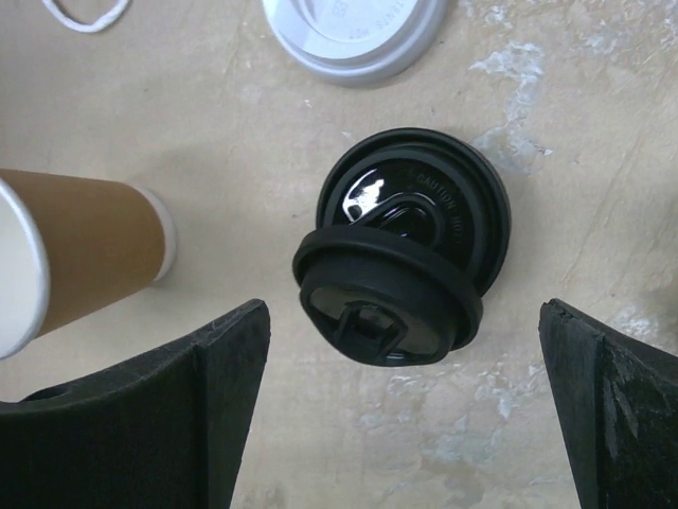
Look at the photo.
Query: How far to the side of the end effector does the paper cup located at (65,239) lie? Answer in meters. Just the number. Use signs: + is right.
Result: -0.15
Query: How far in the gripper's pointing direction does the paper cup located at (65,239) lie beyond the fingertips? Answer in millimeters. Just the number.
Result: 48
